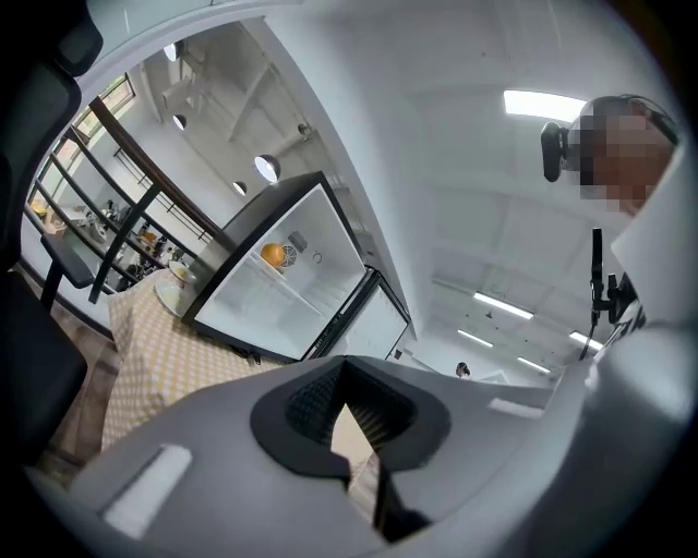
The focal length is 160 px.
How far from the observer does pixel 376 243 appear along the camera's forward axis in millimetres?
2204

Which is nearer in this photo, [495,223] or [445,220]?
[495,223]

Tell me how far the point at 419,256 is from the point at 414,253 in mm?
273

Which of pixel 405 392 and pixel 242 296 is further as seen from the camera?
pixel 242 296

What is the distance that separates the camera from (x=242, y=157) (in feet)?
12.74

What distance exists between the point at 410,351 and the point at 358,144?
617.9 centimetres

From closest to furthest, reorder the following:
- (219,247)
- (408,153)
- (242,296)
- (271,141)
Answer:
(219,247) < (242,296) < (408,153) < (271,141)

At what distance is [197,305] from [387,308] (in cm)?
64.2

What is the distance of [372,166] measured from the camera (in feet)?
4.84

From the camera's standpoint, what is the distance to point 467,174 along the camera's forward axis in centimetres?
188.5

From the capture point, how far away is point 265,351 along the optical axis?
41.2 cm

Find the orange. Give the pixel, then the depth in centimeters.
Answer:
(274, 254), 40.8 centimeters

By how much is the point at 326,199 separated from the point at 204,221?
0.88 meters

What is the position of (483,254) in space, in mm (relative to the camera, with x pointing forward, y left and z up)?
(2772, -2763, 472)

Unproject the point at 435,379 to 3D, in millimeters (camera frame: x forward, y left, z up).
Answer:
(70, -44, -52)

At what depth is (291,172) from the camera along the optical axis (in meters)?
4.04

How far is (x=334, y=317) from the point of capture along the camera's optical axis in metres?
0.57

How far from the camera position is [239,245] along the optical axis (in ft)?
0.94
